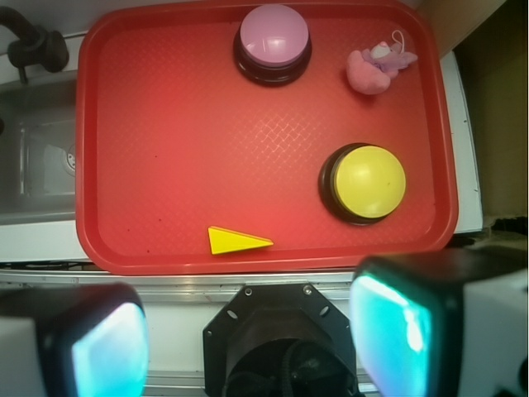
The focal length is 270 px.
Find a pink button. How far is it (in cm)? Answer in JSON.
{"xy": [273, 42], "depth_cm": 28.4}
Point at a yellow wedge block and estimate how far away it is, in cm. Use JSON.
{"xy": [235, 240], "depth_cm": 27.8}
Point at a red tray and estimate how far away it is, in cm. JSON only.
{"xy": [166, 165], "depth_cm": 30.8}
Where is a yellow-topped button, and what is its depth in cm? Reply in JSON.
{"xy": [365, 184], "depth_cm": 26.8}
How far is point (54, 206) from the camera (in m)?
0.312
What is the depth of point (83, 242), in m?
0.292
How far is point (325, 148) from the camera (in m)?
0.309
